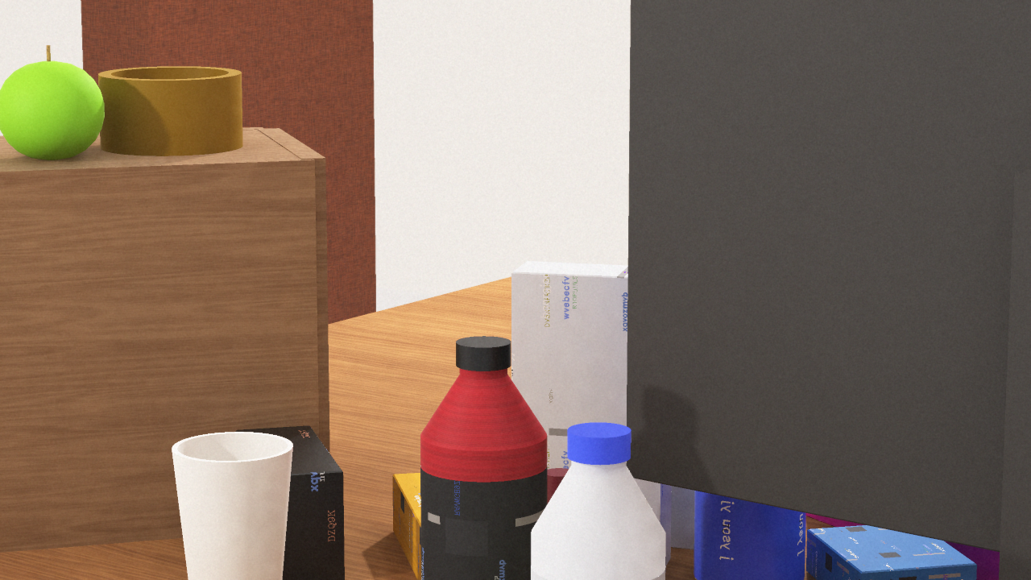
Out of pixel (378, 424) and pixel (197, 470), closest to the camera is pixel (197, 470).
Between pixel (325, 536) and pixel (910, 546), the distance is 0.3 m.
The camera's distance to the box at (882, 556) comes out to 1.4 m.
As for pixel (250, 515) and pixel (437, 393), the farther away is pixel (437, 393).
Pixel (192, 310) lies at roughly 1.5 m from the camera.
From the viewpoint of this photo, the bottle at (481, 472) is 1.3 m away.
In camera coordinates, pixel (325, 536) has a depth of 1.4 m.
